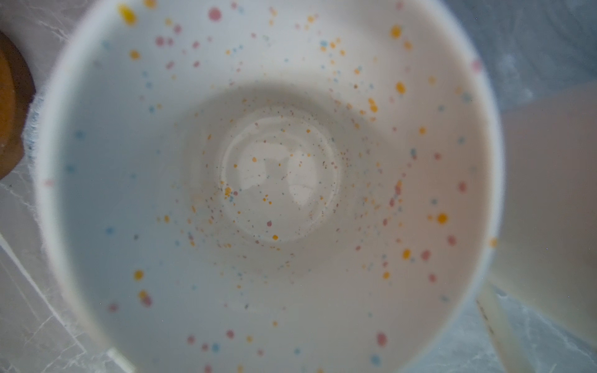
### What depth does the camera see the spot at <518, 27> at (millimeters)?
approx. 143 millimeters

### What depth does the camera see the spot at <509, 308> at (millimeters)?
approx. 149 millimeters

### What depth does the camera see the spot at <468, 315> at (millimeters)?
approx. 147 millimeters

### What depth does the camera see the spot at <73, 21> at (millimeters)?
approx. 136 millimeters

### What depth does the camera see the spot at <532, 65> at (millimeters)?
approx. 144 millimeters

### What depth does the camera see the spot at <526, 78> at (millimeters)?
approx. 144 millimeters

